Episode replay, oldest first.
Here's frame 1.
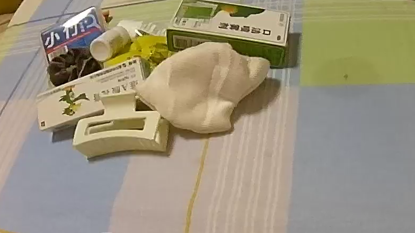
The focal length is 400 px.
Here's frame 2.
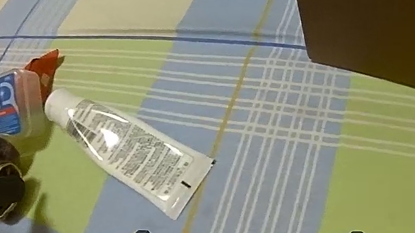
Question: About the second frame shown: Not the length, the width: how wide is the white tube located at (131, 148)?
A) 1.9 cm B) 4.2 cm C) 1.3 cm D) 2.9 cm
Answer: B

